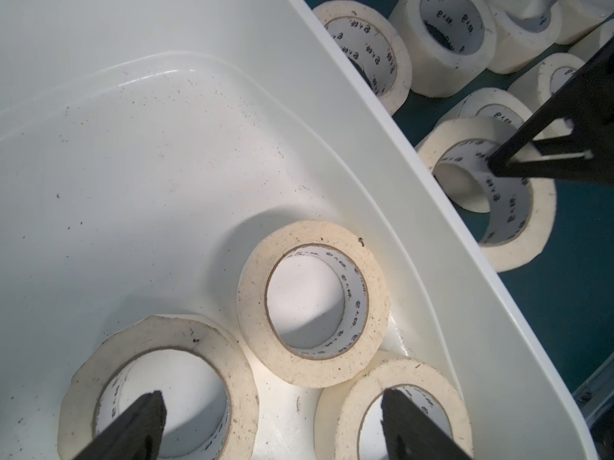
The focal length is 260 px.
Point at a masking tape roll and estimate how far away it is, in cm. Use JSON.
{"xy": [454, 150], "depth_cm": 20.8}
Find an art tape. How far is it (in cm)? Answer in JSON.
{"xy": [446, 31], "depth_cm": 30.5}
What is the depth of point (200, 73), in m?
0.225
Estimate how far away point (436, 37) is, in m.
0.304
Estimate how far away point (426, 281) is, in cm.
18.8
